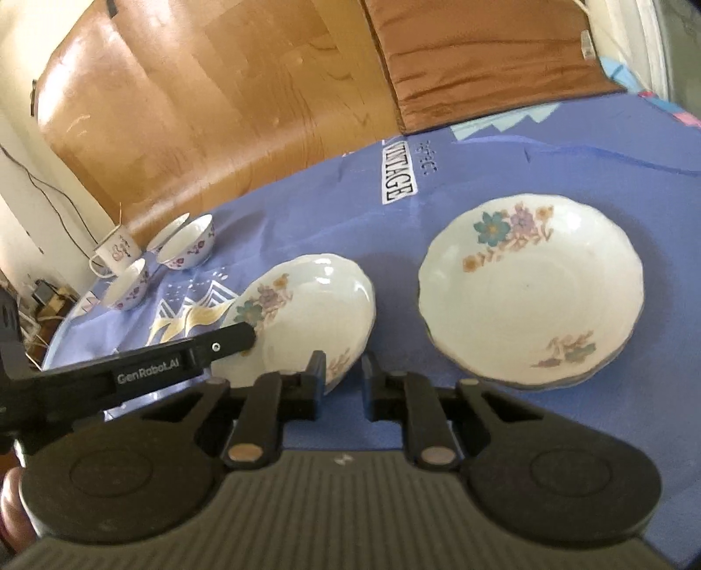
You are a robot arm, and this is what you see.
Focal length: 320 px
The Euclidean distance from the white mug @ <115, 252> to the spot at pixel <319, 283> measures 58.8 cm.
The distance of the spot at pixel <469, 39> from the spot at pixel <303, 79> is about 27.3 cm.
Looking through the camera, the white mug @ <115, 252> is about 56.2 cm away.
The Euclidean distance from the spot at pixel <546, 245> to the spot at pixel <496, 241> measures 3.1 cm.
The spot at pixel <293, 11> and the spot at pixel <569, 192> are 46.2 cm apart.
